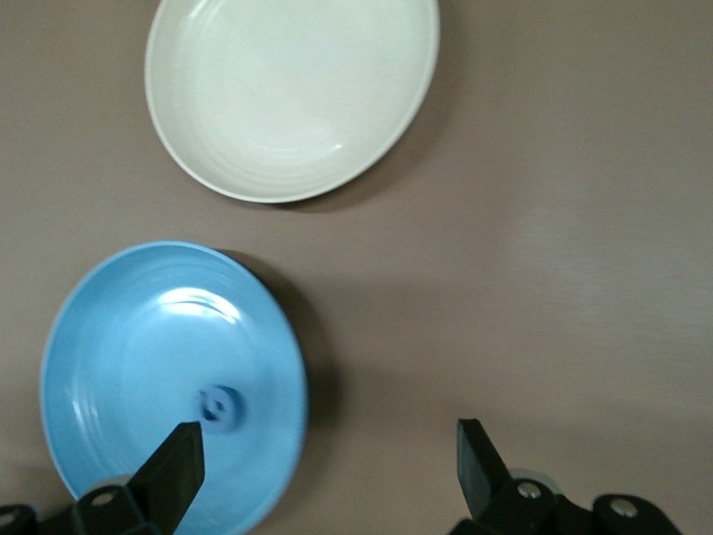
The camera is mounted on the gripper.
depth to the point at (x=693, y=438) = 22.7 cm
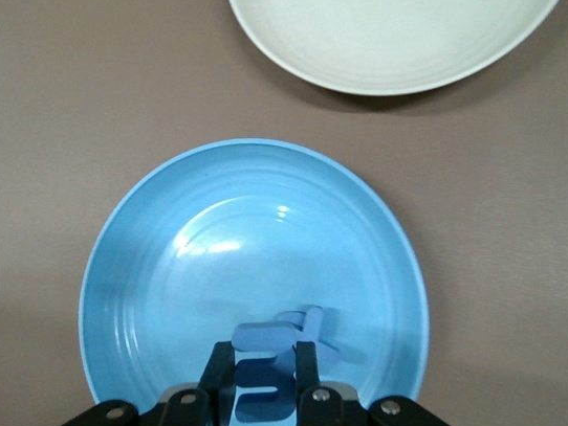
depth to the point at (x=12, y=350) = 28.2 cm
